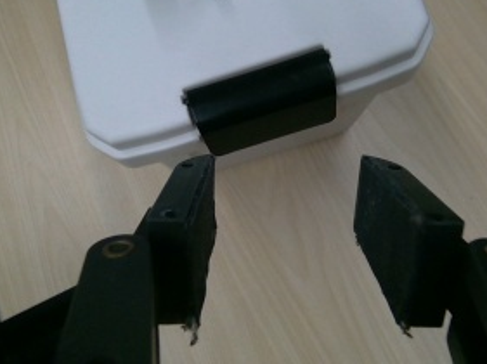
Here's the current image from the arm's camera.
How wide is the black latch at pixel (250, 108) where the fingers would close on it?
3.5 cm

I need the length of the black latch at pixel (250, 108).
6.7 cm

